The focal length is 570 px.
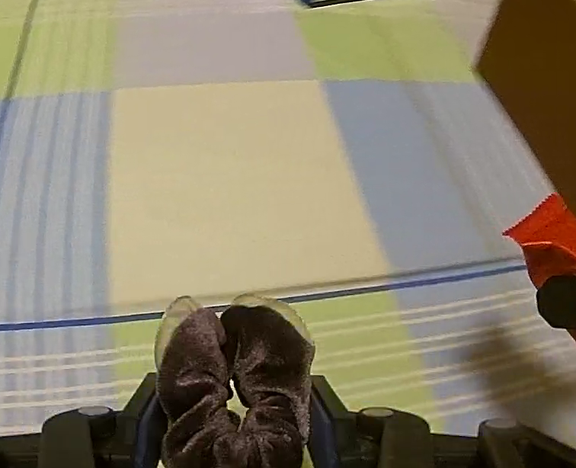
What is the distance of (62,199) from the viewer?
0.295 m

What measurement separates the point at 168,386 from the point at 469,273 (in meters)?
0.229

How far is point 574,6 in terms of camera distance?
32.1 centimetres

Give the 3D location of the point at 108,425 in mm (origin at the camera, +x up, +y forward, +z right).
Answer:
(-37, 103, -35)

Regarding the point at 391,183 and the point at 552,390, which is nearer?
the point at 552,390

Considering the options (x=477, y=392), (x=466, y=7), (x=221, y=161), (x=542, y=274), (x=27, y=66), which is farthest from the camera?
(x=466, y=7)

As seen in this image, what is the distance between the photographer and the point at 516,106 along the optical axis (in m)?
0.403

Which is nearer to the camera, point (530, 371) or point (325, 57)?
point (530, 371)

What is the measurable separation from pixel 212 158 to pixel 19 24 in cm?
21.1

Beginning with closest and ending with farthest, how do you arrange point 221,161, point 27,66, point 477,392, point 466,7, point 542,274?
point 542,274, point 477,392, point 221,161, point 27,66, point 466,7

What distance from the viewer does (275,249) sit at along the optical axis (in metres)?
0.300

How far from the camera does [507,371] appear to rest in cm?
27.8

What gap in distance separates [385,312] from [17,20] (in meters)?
0.352

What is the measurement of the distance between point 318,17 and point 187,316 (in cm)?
38.2

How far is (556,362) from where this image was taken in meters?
0.286

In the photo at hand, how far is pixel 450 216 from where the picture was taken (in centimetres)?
33.9

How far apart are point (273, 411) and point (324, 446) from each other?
0.061ft

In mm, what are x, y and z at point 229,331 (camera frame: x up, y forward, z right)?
(-24, 140, -14)

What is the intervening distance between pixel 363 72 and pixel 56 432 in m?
0.374

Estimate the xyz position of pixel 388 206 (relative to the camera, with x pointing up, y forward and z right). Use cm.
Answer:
(1.6, 33.3, 6.0)

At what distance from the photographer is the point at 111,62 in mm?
375

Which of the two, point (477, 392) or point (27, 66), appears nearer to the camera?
point (477, 392)

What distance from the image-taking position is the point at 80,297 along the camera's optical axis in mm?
261
